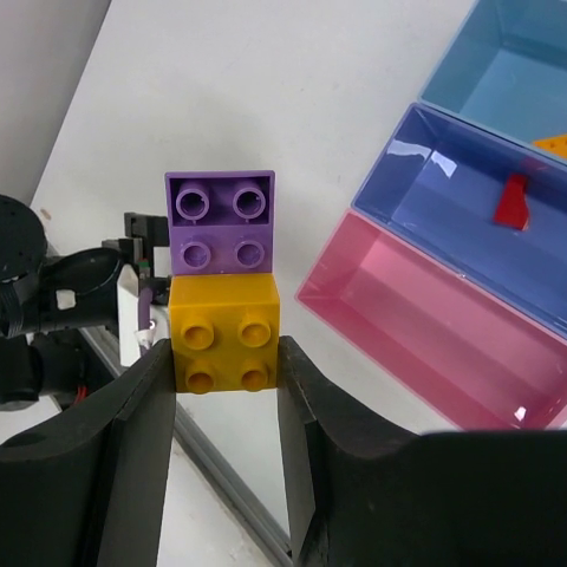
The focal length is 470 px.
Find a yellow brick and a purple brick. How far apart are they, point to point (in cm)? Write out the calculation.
Yellow brick: pixel (225, 315), depth ≈ 13.3 cm
Purple brick: pixel (220, 209), depth ≈ 14.1 cm
Offset across the image ≈ 3.2 cm
Depth offset = 14.1 - 13.3 = 0.8 cm
Total distance = sqrt(offset across the image^2 + depth offset^2) = sqrt(3.2^2 + 0.8^2) = 3.3 cm
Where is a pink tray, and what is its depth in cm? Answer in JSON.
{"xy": [474, 357], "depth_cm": 32.1}
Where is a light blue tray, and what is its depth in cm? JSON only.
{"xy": [529, 71], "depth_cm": 30.5}
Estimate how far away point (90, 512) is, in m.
0.06
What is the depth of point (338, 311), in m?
0.35
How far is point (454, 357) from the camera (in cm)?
32.8
